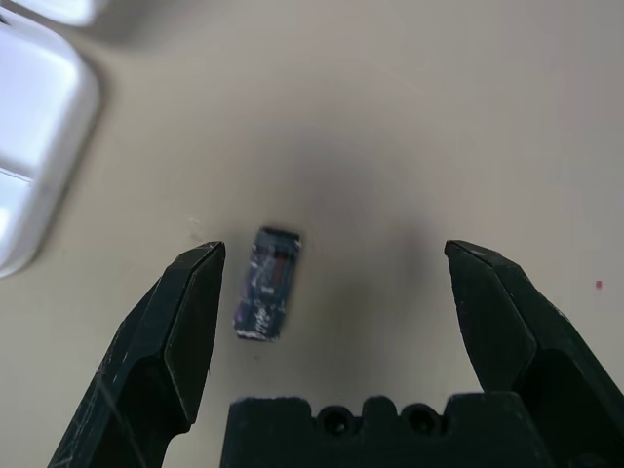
### What depth does the camera see the surface at (434, 17) at? Use a full sentence.
Along the camera's viewing axis, the surface at (434, 17) is 181 mm out.

### How far away from the viewer does the surface at (139, 208) sit? Use a full sentence.
The surface at (139, 208) has a depth from the camera of 148 mm.

### Given the surface at (341, 42) and the surface at (97, 207), return the one farther from the camera. Use a full sentence.
Of the surface at (341, 42) and the surface at (97, 207), the one farther from the camera is the surface at (341, 42).

